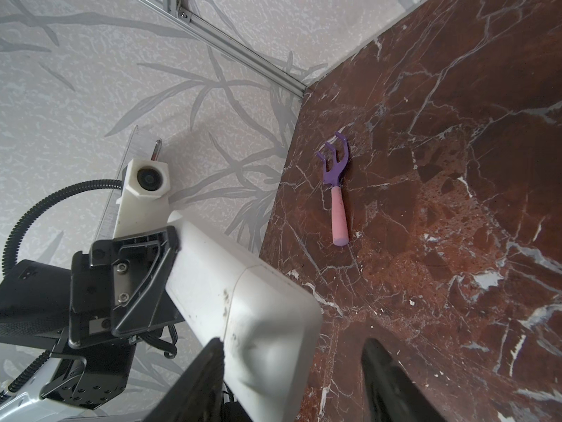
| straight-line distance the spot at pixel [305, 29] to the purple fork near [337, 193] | 15.7 inches |
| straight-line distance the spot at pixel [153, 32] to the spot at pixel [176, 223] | 27.3 inches |
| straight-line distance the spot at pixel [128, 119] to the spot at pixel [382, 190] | 24.9 inches |
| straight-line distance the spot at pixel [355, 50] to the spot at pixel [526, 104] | 15.6 inches |
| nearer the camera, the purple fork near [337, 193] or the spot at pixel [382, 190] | the spot at pixel [382, 190] |
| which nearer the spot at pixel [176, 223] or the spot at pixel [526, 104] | the spot at pixel [176, 223] |
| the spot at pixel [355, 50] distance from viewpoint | 20.6 inches |
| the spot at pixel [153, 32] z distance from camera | 24.7 inches |
